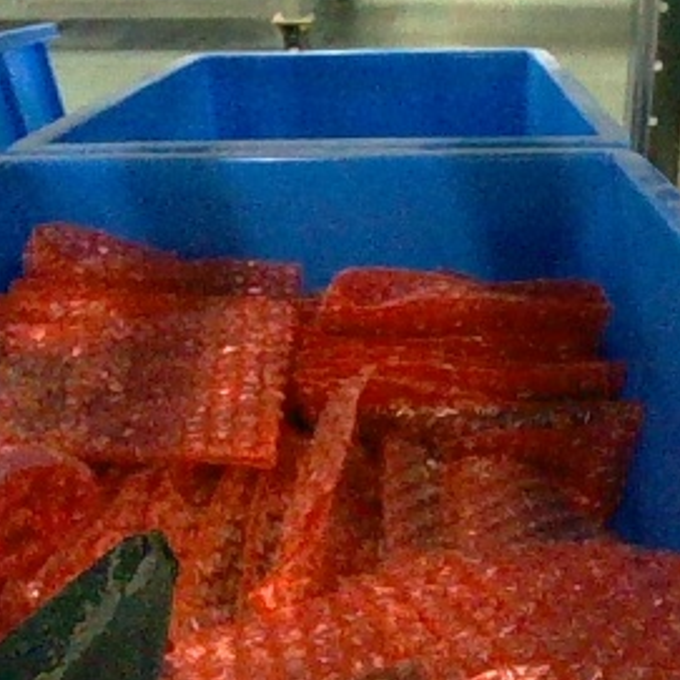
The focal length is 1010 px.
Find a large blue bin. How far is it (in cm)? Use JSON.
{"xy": [475, 99], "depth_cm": 99.8}
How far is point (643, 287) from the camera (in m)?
0.438
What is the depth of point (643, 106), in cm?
83.6
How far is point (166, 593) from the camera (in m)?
0.099
